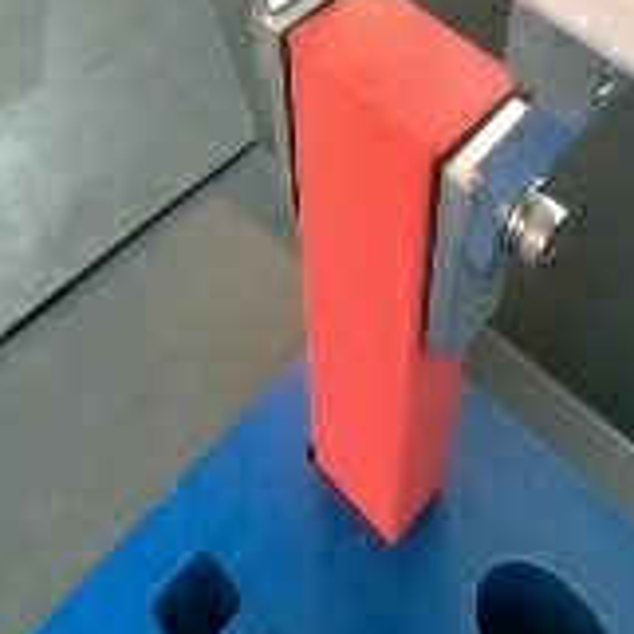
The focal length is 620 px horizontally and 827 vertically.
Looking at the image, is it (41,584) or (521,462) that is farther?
(41,584)

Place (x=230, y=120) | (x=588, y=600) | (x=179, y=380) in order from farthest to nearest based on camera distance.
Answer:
(x=230, y=120)
(x=179, y=380)
(x=588, y=600)

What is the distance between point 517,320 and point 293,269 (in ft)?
0.406

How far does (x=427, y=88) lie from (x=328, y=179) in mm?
27

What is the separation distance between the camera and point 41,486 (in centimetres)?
28.8

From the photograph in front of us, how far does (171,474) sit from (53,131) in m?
0.174

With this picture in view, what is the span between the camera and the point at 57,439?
0.302 m

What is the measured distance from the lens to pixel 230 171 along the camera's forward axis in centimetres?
39.9

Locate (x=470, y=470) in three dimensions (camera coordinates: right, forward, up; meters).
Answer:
(0.054, 0.210, -0.040)

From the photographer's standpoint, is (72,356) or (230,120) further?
(230,120)

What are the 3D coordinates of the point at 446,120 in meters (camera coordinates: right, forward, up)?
(0.024, 0.111, 0.027)

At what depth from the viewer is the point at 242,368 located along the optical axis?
1.023ft

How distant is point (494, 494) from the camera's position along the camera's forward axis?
0.204m

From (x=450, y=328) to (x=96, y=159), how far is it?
0.293 m

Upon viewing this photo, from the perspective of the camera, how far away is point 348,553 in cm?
19.9

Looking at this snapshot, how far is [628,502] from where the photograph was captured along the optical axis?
0.814ft

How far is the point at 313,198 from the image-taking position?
14.1cm

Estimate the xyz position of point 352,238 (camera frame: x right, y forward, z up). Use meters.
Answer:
(0.008, 0.137, 0.013)

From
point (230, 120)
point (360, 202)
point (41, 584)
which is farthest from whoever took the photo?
point (230, 120)

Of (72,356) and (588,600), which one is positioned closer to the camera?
(588,600)

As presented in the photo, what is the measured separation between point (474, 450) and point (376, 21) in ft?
0.415

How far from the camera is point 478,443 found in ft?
0.708
